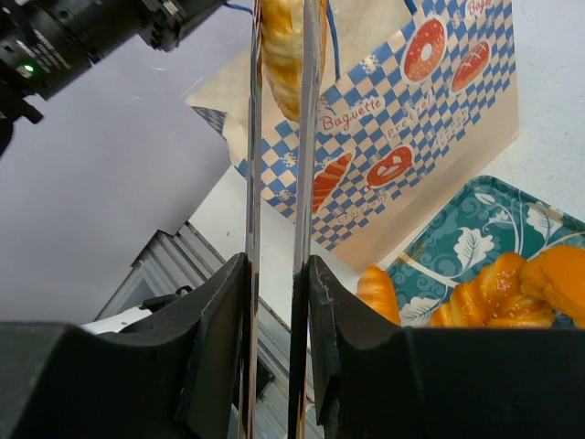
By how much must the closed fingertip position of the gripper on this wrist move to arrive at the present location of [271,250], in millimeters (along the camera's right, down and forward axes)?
(-29, 25, 443)

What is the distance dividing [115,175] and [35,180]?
0.120m

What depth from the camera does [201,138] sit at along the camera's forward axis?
71.0 cm

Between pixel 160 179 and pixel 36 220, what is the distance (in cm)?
21.5

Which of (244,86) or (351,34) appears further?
(351,34)

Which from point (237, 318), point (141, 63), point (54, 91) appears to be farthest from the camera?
point (141, 63)

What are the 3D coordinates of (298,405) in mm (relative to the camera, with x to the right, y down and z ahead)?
(2, 64, 127)

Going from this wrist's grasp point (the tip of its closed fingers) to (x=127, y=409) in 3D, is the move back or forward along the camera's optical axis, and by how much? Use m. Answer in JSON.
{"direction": "back", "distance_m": 0.104}

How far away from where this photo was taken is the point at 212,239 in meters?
0.671

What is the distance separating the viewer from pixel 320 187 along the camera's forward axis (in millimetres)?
347

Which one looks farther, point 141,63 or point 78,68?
point 141,63

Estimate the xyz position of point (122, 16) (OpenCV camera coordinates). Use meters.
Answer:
(-0.134, -0.164, 0.280)

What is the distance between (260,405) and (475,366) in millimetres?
523

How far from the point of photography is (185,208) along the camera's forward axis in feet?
2.471

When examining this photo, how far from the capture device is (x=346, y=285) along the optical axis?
1.631 feet

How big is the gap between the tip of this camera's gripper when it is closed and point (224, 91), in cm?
24.0

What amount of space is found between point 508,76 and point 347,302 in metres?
0.382

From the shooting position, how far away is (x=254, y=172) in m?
0.147

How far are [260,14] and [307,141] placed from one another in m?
0.059

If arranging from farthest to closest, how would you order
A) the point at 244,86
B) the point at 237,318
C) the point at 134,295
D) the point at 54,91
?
the point at 134,295, the point at 244,86, the point at 54,91, the point at 237,318

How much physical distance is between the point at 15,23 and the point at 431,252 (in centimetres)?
45.9

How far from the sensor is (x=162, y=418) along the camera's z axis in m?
0.057

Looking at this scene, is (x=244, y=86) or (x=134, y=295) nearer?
(x=244, y=86)

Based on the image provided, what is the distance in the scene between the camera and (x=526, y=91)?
479mm

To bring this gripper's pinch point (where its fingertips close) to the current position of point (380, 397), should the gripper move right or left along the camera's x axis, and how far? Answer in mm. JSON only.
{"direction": "right", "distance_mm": 16}

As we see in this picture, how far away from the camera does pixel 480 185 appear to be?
1.495ft

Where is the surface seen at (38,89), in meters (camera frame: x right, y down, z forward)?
(-0.192, -0.103, 0.268)
